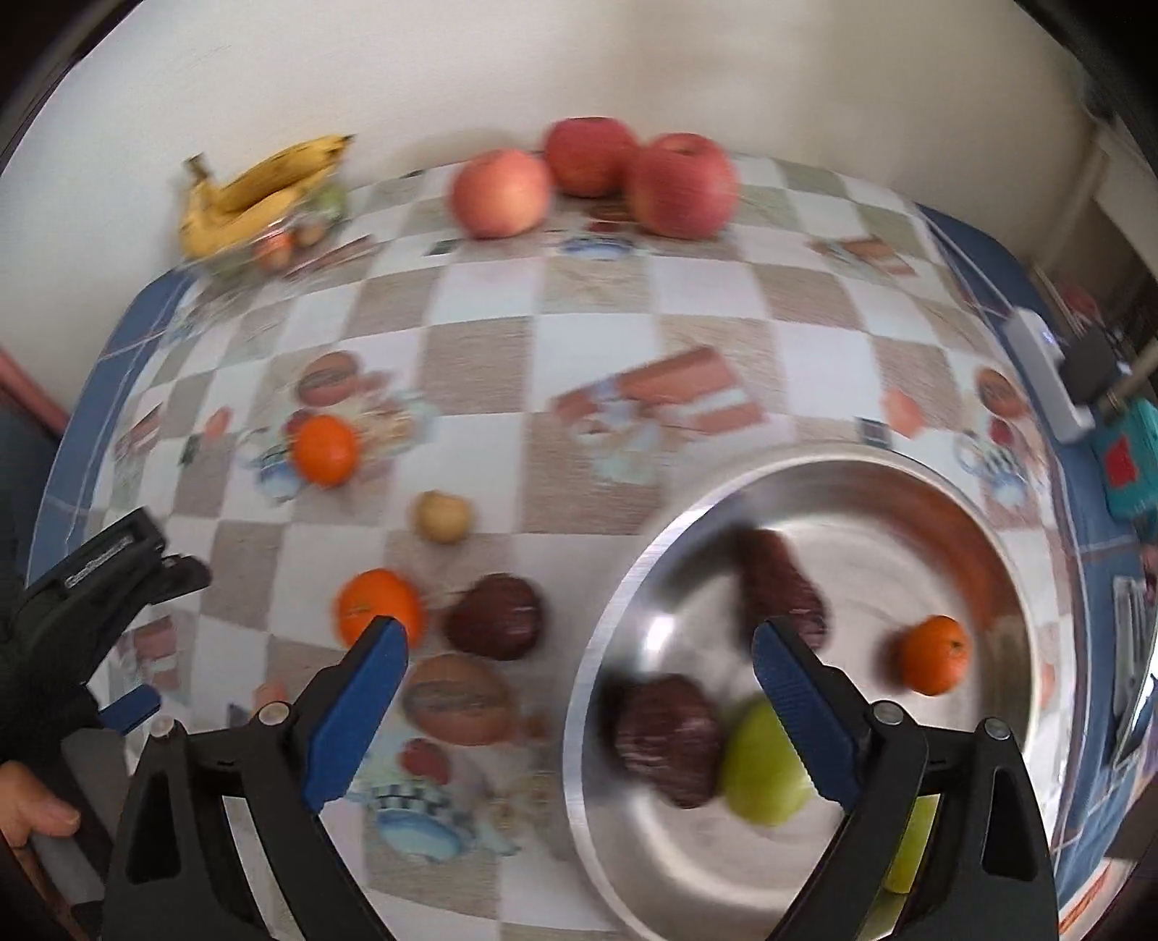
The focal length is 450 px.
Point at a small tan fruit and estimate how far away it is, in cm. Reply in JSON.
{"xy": [441, 516], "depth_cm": 18.6}
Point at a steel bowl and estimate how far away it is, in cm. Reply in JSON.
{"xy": [616, 601], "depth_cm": 15.5}
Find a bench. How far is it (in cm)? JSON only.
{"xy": [594, 305], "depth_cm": 24.3}
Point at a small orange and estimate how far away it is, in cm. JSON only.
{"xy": [931, 653], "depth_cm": 13.8}
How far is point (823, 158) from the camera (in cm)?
30.6
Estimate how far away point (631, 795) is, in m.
0.15
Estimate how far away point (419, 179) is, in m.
0.35
